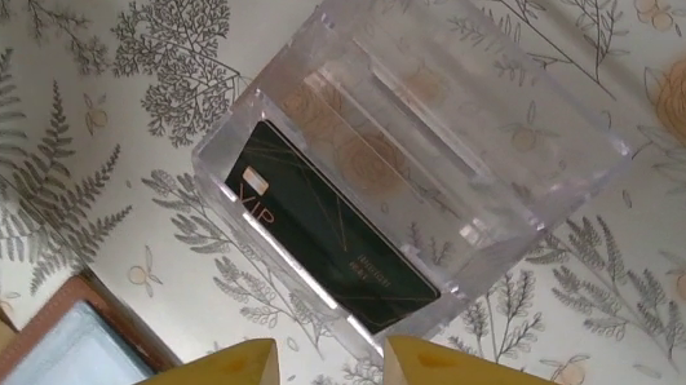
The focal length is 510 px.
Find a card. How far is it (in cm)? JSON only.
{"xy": [335, 247], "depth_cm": 18.5}
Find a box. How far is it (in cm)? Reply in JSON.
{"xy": [490, 135], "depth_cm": 21.4}
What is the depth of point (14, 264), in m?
0.230
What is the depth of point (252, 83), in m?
0.220
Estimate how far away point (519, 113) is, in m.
0.213
